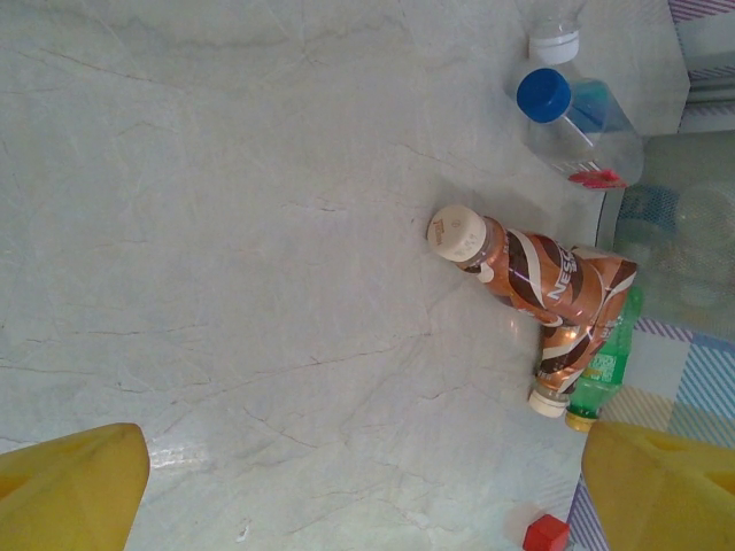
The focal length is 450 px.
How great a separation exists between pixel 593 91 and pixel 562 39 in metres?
0.041

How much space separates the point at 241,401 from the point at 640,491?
16.9cm

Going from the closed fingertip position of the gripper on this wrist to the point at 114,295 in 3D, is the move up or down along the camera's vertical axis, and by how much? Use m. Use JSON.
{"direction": "up", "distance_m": 0.028}

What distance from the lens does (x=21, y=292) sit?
0.141 m

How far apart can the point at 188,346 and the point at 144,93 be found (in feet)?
0.317

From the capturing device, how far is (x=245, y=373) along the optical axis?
20.7 cm

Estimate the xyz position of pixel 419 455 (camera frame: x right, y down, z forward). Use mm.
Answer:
(43, 130, 327)

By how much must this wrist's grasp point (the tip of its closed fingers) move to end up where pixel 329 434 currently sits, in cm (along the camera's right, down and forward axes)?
(-1.9, 5.4, 16.2)

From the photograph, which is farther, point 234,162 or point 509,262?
point 509,262

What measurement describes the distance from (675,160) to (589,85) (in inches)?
8.99

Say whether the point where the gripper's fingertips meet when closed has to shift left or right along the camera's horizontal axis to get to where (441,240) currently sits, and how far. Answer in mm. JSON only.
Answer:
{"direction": "right", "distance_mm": 47}

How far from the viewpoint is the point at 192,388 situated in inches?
7.46

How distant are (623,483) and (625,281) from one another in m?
0.360

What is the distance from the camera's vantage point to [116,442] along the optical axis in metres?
0.083

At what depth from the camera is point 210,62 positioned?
0.168m

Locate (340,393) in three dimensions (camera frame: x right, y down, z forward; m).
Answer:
(-0.012, 0.066, 0.254)

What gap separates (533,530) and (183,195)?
562mm

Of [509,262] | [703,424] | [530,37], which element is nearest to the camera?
[509,262]

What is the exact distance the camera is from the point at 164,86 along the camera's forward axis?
15.8 cm

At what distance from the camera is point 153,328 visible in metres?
0.173

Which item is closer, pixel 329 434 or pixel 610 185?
pixel 329 434

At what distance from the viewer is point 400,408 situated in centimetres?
29.9

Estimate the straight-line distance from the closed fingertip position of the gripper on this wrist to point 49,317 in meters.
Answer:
0.120

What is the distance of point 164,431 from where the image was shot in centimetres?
18.4

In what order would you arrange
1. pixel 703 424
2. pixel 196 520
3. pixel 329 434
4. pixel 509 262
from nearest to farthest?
pixel 196 520
pixel 329 434
pixel 509 262
pixel 703 424

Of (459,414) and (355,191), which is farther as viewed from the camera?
(459,414)

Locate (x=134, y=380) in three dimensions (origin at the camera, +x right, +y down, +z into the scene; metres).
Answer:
(-0.087, 0.040, 0.172)
